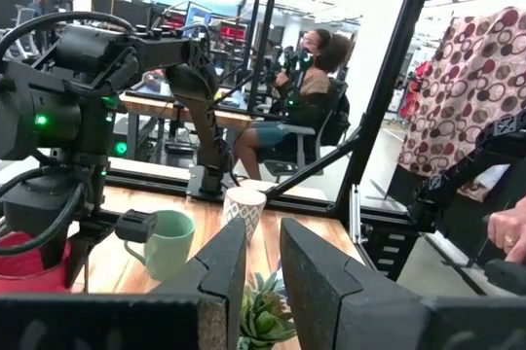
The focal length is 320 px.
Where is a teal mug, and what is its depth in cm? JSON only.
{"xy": [163, 258], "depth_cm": 52.2}
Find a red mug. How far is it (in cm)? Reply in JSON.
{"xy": [3, 280], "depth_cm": 30.8}
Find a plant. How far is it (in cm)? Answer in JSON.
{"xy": [267, 327], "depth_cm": 37.9}
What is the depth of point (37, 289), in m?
0.326
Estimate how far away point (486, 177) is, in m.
2.188
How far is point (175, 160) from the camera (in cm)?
270.8
